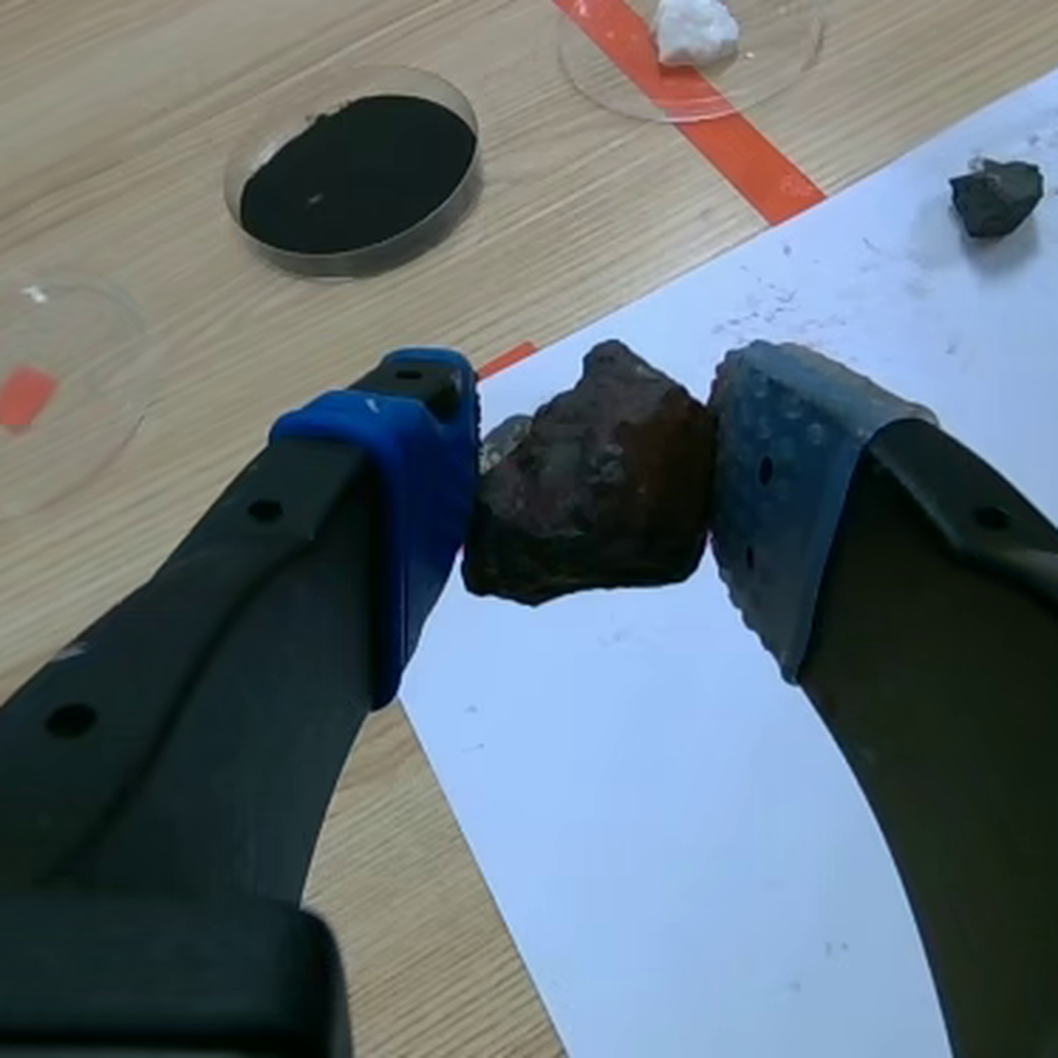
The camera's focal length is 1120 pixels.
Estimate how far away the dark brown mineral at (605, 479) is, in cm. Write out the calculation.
Physical size: about 3.0 cm
Opposite edges: (484, 455), (712, 501)
Size in pixels = sqrt((712 - 484)^2 + (501 - 455)^2) = 233 px
Distance = focal length * physical size / size in pixels = 1120 * 3.0 / 233 = 14.4 cm
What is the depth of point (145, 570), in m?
0.312
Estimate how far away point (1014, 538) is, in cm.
9.7
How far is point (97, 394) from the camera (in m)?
0.352
